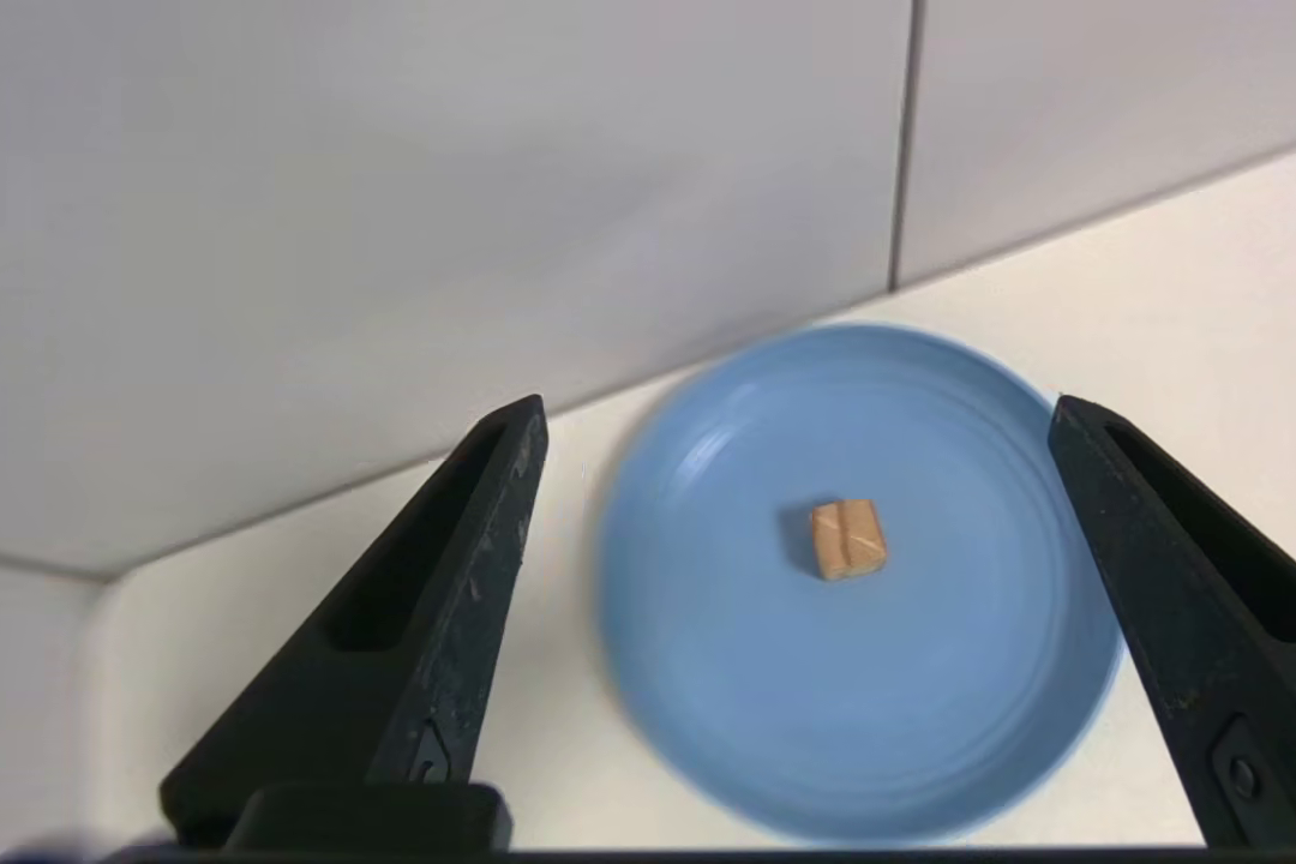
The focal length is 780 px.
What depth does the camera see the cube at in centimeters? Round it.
31
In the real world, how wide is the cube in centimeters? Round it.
3
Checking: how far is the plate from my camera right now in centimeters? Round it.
31
